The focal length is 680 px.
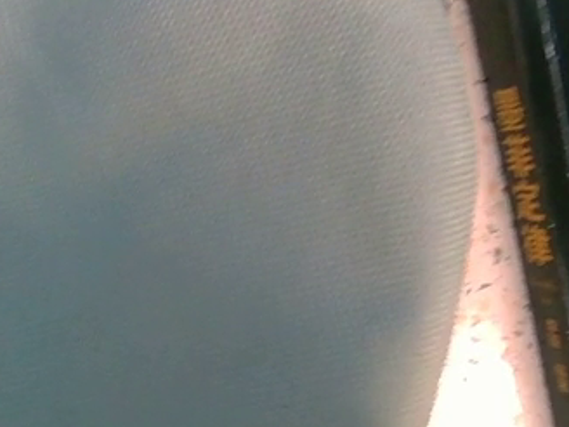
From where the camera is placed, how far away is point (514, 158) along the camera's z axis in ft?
0.476

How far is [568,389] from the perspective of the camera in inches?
5.89

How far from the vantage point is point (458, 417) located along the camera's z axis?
151 mm

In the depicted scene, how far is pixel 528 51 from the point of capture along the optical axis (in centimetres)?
13.7

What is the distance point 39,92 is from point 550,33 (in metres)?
0.097

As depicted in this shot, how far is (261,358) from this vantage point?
0.088 meters

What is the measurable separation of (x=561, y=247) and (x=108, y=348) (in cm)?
9.7

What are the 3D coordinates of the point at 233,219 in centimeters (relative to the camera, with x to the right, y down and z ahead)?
(-0.7, 0.1, 9.0)

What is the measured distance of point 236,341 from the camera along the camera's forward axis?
88 millimetres

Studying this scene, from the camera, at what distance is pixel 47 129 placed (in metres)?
0.096

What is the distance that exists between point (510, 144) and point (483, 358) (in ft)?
0.154

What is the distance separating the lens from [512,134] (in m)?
0.144

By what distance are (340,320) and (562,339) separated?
0.263ft

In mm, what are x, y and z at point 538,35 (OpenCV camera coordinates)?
(49, -34, 137)

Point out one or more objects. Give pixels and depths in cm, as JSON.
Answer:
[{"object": "student bag", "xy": [37, 212], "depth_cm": 9.4}]
